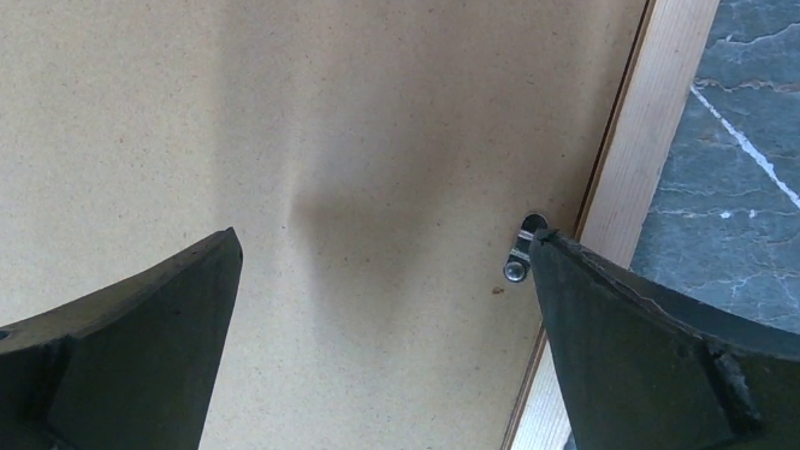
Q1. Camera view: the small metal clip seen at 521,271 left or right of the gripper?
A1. right

